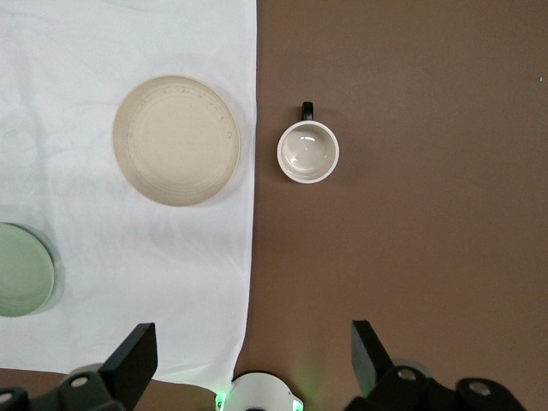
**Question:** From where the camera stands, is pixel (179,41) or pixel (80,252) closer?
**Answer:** Pixel (179,41), by the look of it.

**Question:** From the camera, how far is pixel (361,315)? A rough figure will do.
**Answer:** It's roughly 66 cm from the lens.

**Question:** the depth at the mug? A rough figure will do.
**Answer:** The mug sits about 58 cm away.

